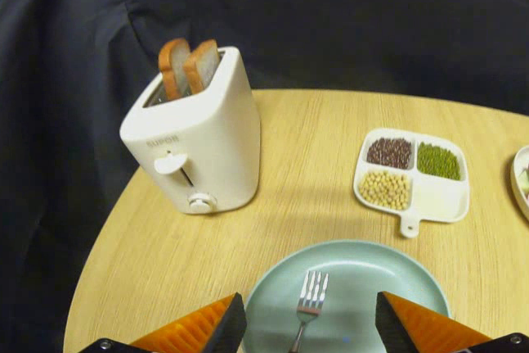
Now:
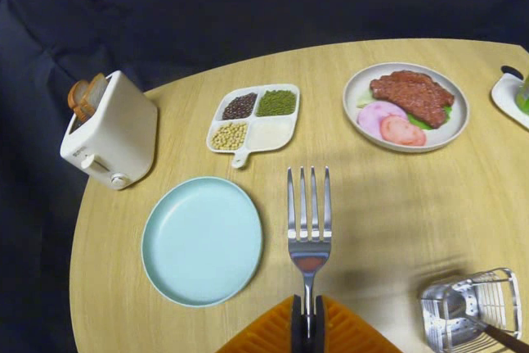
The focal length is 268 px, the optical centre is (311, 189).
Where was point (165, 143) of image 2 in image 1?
[273, 169]
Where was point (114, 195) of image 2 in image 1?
[177, 218]
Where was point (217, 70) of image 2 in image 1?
[340, 94]
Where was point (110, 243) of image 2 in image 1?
[159, 289]
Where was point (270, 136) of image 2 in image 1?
[441, 203]
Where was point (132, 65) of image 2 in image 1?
hidden
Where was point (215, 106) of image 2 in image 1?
[356, 142]
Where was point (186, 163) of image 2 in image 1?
[311, 207]
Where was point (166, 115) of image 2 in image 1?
[271, 130]
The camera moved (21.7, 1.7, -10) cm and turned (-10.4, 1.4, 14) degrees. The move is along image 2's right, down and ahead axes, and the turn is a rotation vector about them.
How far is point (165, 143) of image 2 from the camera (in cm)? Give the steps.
Same point in image 1: (273, 169)
Lens distortion: too large to triangulate
Depth by eye ≈ 48.7 cm
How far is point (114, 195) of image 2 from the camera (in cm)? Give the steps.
Same point in image 1: (177, 218)
Lens distortion: too large to triangulate
Depth by eye ≈ 44.9 cm
